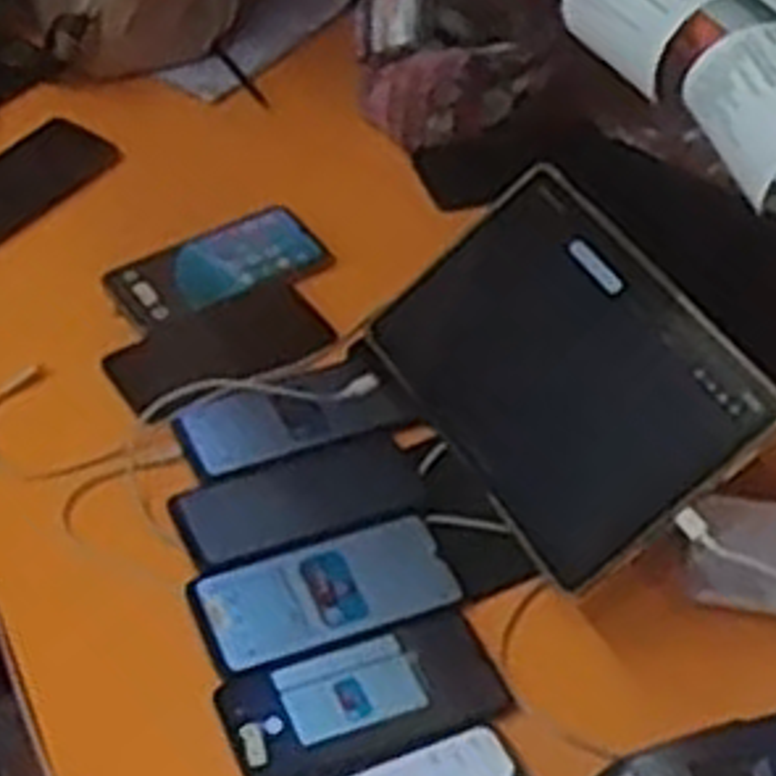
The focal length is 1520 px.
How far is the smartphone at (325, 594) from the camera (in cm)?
95.9
